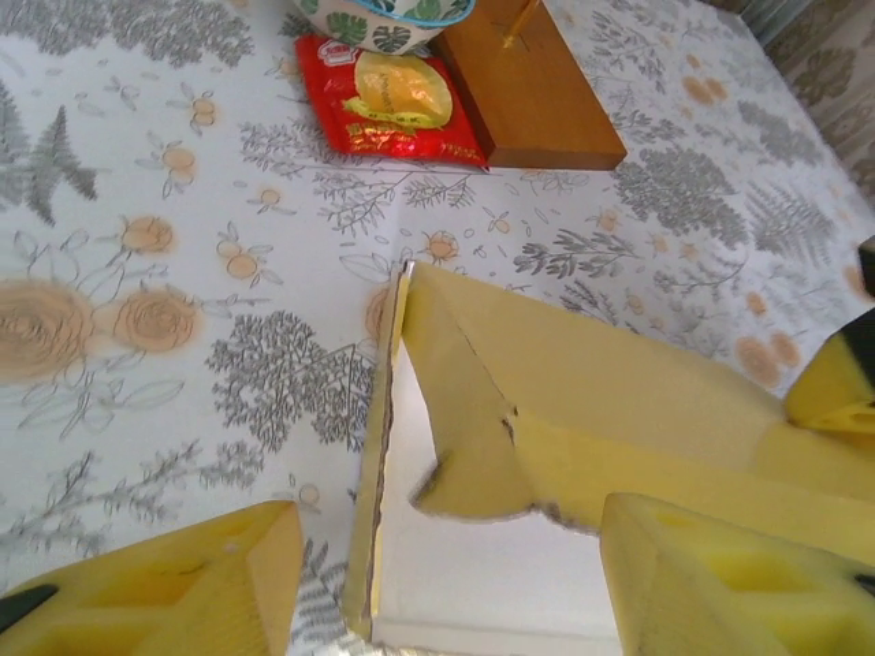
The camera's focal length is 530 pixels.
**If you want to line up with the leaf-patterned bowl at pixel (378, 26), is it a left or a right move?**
left

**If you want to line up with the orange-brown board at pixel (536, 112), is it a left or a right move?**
right

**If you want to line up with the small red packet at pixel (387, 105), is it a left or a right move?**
left

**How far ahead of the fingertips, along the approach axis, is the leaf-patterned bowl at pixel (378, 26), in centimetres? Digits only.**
25.0

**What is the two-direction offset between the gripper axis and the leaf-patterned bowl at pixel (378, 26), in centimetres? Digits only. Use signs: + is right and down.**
-3.6, -9.3

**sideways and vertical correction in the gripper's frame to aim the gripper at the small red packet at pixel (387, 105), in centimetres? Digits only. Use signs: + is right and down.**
-3.3, -5.4

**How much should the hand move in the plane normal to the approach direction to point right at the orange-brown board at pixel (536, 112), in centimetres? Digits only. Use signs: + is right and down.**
6.0, -4.7

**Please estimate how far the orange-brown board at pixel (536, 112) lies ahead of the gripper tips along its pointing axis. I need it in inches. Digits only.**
12.3

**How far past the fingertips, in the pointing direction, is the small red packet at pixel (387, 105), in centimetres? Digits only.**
25.4

